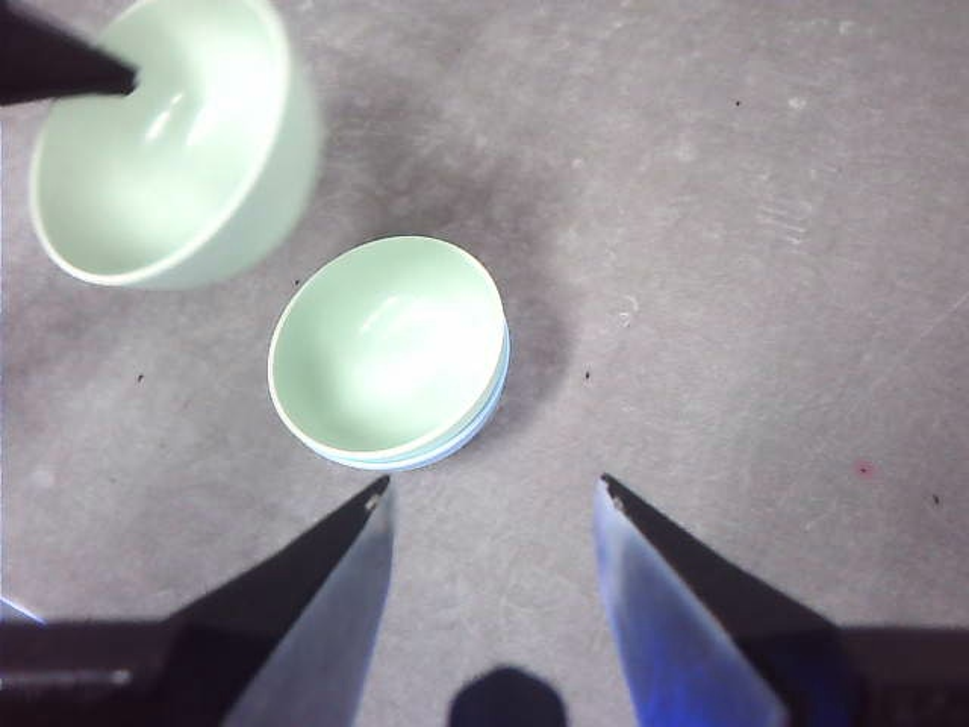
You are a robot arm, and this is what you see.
what move, relative to the hand itself, reaches the top green bowl at (167, 185)
Measure in m. Round it. -> Left 0.18m; up 0.03m; forward 0.26m.
If we only count the gripper's forward direction, how far is the innermost green bowl at (385, 352) from the fingertips? Measure in m. Round it. -> 0.30m.
teleop check: sideways distance from claw to the innermost green bowl at (385, 352)? Measure in m. Round it. -> Left 0.07m.
